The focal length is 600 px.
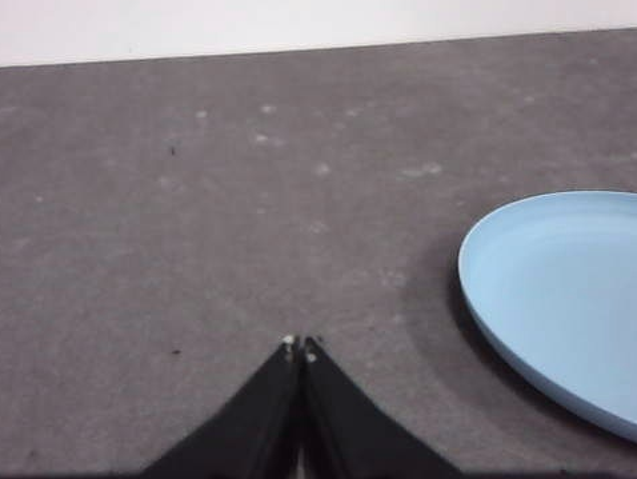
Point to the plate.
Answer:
(609, 307)

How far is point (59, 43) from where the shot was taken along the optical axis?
27.57 inches

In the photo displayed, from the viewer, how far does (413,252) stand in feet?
1.264

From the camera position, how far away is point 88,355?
0.994ft

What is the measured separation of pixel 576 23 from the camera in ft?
2.737

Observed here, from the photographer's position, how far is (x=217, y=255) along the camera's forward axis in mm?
379

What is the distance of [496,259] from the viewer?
1.183 feet

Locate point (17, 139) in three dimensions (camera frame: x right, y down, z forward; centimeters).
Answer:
(-26.3, -8.8, 52.4)

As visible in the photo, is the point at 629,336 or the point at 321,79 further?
the point at 321,79

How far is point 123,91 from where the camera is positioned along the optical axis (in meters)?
0.631

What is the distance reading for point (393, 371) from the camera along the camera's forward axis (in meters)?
0.298

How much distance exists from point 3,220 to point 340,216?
0.758 ft

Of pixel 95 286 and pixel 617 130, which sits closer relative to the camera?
pixel 95 286

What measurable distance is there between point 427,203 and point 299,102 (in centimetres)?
22.9

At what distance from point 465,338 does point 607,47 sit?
605mm

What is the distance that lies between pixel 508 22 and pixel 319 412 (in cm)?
82.0

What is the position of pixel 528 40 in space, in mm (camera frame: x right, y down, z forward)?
(272, -258, 798)

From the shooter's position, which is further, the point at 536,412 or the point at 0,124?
the point at 0,124
